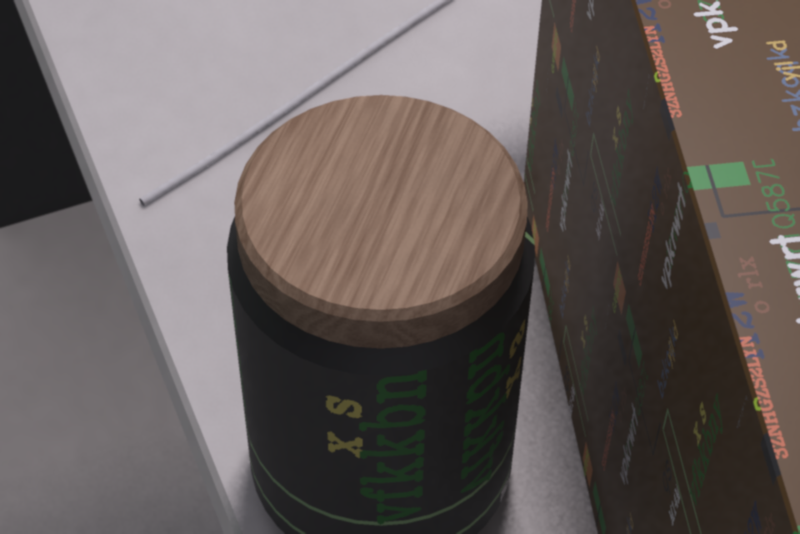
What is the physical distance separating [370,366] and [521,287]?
0.146 ft

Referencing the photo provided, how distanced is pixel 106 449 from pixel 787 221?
39.88 inches

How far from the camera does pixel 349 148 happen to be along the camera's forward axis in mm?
438

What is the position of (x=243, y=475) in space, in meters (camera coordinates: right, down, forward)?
(-0.047, 0.063, 0.526)

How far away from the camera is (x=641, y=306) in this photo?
0.426 meters

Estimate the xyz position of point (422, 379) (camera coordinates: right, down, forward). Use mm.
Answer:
(6, 27, 425)

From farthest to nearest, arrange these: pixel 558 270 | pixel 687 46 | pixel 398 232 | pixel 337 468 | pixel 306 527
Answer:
pixel 558 270 > pixel 306 527 > pixel 337 468 > pixel 398 232 > pixel 687 46

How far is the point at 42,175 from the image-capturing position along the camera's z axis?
1420 mm

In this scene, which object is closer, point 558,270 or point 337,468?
point 337,468

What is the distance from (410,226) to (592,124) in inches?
2.68

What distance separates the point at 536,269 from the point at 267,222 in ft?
0.558

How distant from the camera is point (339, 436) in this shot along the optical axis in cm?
44.6

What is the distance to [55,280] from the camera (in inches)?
55.73

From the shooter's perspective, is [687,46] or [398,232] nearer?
[687,46]

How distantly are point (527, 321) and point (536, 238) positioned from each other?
0.387 ft

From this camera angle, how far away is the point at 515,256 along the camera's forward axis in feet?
1.387

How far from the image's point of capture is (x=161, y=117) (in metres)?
0.614

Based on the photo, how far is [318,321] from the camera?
0.414m

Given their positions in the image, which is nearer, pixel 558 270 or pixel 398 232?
pixel 398 232

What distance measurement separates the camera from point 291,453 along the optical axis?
465 mm

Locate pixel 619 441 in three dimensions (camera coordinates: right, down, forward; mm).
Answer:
(59, 47, 468)

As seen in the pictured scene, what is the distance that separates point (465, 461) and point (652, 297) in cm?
8.2

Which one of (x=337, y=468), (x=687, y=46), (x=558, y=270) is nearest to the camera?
(x=687, y=46)
